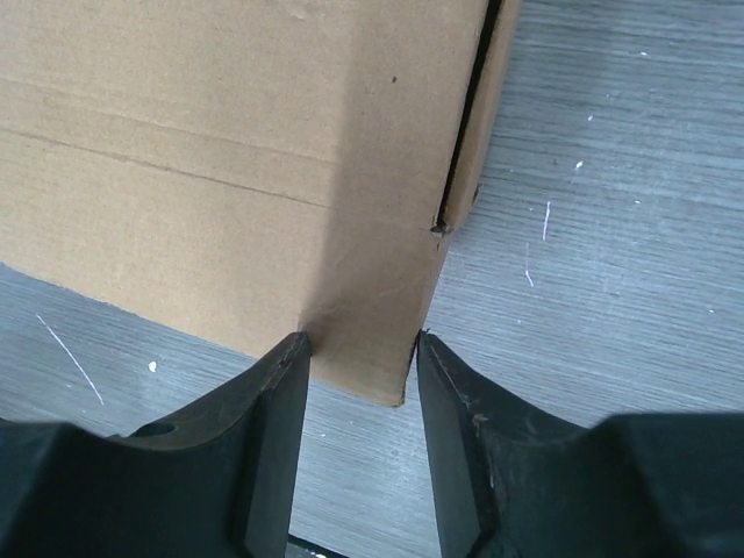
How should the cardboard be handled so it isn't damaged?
Grip it gently so the cardboard doesn't crease or tear.
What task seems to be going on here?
The gripper seems to be opening or closing a flap of a cardboard box.
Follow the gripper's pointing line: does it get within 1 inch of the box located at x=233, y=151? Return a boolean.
false
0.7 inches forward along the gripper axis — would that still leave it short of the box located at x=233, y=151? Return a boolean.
true
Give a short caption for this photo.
Black gripper fingers at a cardboard flap
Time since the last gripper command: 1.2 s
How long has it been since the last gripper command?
1.2 s
